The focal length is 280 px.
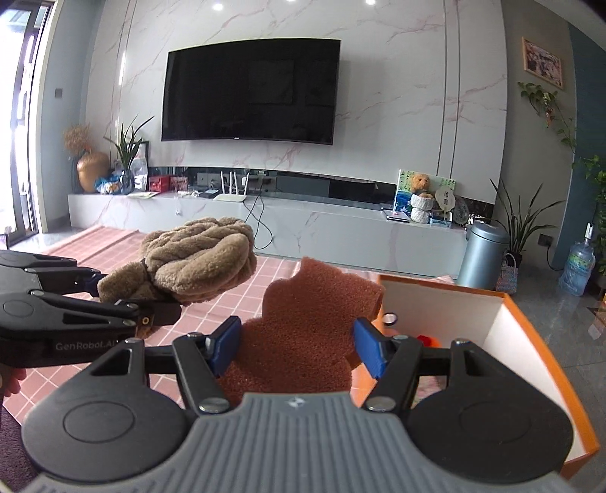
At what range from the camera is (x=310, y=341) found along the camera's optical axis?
13.6 cm

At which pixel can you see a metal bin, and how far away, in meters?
[483, 250], 1.295 meters

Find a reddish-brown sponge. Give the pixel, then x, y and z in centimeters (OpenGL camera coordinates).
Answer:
(311, 322), at (0.6, -3.4, -14.2)

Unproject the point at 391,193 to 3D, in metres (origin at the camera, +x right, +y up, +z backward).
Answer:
(0.592, 0.397, -1.731)

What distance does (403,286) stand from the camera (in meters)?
0.37

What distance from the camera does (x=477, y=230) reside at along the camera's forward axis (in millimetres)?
1322

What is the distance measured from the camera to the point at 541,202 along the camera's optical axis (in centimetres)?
150.5

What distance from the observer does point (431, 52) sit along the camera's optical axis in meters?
1.32

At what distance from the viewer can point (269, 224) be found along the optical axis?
166.3 centimetres

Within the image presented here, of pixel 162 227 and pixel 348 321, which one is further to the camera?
pixel 162 227

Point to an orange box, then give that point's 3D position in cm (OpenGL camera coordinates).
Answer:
(530, 326), at (29.1, -8.9, -26.0)

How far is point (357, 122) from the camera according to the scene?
1.60 m

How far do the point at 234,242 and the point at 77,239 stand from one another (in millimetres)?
842

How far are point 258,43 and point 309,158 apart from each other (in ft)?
2.76

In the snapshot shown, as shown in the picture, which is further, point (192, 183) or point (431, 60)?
point (192, 183)

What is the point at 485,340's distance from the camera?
0.37 m

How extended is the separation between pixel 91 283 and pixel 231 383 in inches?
5.16

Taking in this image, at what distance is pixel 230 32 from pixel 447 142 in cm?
162.7

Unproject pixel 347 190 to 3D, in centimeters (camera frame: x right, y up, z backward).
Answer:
(31.1, 41.7, -177.1)

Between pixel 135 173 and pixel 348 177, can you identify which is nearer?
pixel 348 177
